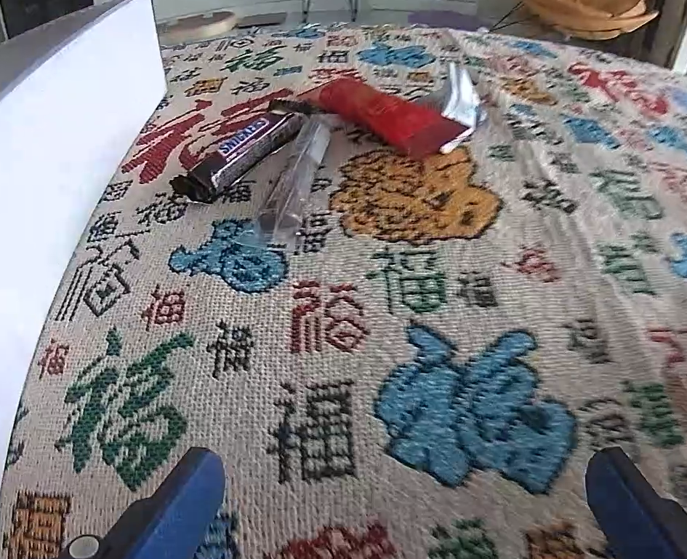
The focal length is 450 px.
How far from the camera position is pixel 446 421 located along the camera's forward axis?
0.495ft

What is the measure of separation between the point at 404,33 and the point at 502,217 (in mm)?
331

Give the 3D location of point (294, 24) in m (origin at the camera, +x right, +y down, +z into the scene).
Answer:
(-0.308, -1.408, 2.186)

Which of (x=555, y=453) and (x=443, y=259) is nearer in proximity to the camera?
(x=555, y=453)

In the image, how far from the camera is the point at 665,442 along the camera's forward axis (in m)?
0.133

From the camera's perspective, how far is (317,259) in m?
0.208

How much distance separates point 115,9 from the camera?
0.243 metres

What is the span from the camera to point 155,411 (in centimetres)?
15.8

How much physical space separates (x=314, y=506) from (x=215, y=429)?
0.046m

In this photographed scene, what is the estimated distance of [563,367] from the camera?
0.532 feet

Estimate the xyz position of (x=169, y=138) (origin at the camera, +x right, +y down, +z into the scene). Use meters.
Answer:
(-0.127, -0.103, 0.297)

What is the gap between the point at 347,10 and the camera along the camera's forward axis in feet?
7.444

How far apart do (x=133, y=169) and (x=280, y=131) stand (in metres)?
0.104

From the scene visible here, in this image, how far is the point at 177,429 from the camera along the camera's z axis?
0.152 meters

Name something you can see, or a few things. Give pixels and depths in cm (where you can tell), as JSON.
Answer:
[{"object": "clear-wrapped stick snack", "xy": [294, 181]}, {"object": "patterned tablecloth", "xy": [469, 276], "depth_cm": 19.7}]

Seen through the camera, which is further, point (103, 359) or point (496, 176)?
point (496, 176)

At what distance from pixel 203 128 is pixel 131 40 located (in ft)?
0.313

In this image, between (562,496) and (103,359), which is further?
(103,359)
